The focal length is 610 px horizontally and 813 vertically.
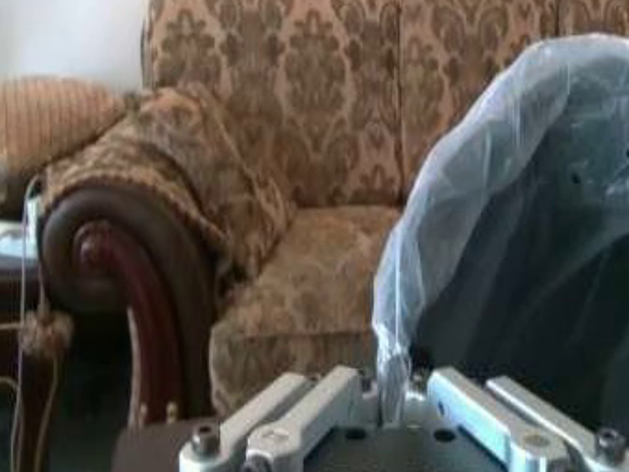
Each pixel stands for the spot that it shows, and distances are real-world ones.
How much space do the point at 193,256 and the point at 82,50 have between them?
3.487 feet

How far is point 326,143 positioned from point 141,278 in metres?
0.746

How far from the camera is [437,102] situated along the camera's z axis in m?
1.874

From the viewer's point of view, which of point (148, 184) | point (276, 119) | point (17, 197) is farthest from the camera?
point (276, 119)

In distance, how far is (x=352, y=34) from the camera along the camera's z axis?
1.831m

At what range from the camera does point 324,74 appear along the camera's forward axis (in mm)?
1820

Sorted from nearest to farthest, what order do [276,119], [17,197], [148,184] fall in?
1. [148,184]
2. [17,197]
3. [276,119]

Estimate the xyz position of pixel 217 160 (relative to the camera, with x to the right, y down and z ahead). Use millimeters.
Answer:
(-224, -135, 1405)

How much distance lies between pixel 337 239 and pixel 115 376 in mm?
583

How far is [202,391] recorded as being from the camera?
1320 millimetres

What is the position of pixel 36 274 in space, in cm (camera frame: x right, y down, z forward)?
(-57.7, 5.7, 129.8)

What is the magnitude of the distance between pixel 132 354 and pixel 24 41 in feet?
3.643

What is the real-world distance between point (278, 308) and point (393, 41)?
0.869 metres

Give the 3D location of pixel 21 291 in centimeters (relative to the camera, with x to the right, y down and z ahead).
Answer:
(-61.6, 8.4, 131.9)

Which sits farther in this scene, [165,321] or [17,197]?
[17,197]

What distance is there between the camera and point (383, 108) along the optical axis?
185.8cm

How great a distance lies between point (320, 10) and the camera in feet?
5.952

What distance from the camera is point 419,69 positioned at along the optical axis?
6.139 feet

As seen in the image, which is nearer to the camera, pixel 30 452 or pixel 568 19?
pixel 30 452

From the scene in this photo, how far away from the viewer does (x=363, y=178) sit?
72.76 inches

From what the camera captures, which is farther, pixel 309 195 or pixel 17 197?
pixel 309 195

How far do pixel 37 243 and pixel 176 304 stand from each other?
28.7 cm

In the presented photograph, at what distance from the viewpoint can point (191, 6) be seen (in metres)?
1.769
